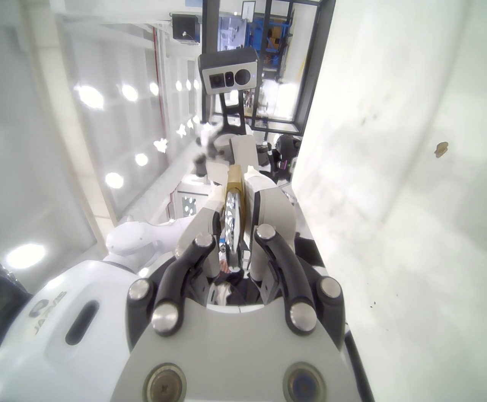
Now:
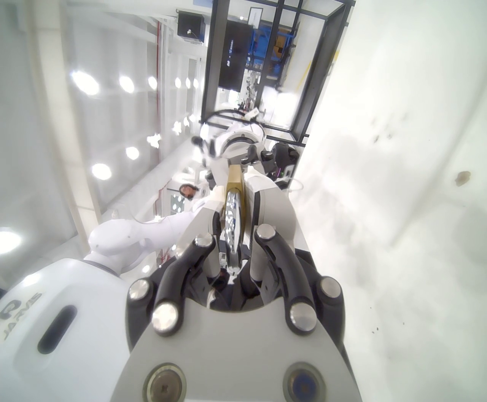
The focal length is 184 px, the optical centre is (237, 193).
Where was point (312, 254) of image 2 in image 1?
[315, 241]
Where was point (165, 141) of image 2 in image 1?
[171, 144]
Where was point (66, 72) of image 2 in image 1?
[69, 87]
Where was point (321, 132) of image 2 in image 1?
[317, 121]
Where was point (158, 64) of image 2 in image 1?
[158, 69]
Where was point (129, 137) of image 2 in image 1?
[137, 144]
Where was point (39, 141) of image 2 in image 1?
[52, 156]
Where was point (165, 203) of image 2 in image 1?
[177, 205]
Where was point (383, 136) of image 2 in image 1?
[369, 117]
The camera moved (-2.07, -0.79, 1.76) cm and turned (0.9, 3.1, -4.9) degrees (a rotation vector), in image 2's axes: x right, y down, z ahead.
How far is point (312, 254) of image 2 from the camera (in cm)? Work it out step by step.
Same point in image 1: (315, 241)
Lens distortion: small
Without the rotation = (315, 241) rotated by (-0.9, -3.1, 4.9) degrees = (299, 249)
Shift in x = 299 − 312 = -13 px
Pixels from centre = 299 − 237 = 62 px
Depth = (focal length × move right − pixels from centre × move ahead) ÷ shift = (184 × (-2.07) − 62 × 1.76) ÷ (-13) = (-380.88 − 109.12) ÷ (-13) = -490 ÷ (-13) = 37.7 cm
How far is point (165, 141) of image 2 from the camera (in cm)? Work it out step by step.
Same point in image 1: (171, 144)
Lens distortion: small
Without the rotation = (171, 144) rotated by (-0.9, -3.1, 4.9) degrees = (164, 140)
Shift in x = 164 − 165 = -1 px, too small to triangulate
Depth by eye ≈ 543.0 cm
